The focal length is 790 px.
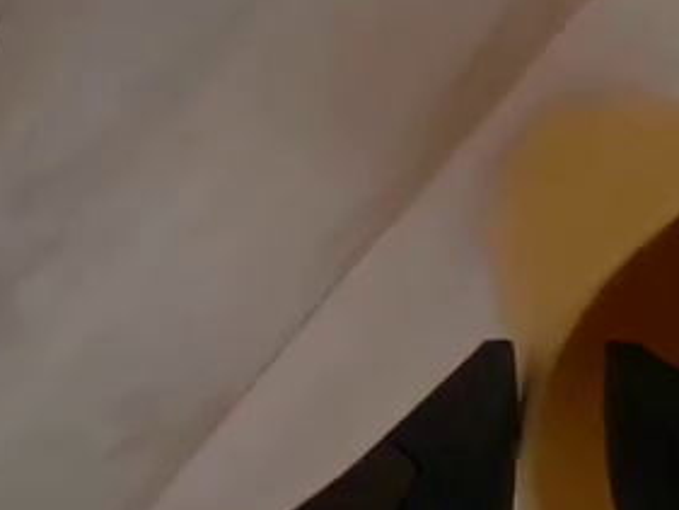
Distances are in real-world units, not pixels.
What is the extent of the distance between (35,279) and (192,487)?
0.077m

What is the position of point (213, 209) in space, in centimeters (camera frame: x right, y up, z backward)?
(-3.3, 1.2, -22.1)

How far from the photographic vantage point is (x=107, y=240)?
22.5 cm

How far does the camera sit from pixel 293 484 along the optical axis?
251 mm

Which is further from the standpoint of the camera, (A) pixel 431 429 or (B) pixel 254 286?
(B) pixel 254 286

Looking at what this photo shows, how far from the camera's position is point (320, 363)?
0.776 ft

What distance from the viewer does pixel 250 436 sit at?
24.5cm

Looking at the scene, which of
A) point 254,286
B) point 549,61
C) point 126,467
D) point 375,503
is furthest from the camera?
point 126,467

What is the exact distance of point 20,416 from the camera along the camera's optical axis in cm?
24.4

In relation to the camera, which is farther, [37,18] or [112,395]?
[112,395]

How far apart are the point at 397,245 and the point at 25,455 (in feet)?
0.409

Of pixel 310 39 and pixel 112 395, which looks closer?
pixel 310 39

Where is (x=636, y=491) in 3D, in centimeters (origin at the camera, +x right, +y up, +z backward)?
(3.3, -2.7, -8.4)

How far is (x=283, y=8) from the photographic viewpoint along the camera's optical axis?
203 millimetres

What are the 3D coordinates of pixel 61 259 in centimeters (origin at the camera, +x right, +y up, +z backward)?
(-7.3, -0.1, -22.8)

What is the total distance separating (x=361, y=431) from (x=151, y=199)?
0.092 meters

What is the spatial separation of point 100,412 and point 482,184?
128mm

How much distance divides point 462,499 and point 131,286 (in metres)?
0.180

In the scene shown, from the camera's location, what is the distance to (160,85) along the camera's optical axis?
0.211 metres

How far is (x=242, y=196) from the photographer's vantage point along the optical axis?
22.0 centimetres

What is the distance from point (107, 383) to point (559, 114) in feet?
0.489

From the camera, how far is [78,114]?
214 millimetres

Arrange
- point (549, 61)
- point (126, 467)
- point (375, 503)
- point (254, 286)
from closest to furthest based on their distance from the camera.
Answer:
1. point (375, 503)
2. point (549, 61)
3. point (254, 286)
4. point (126, 467)
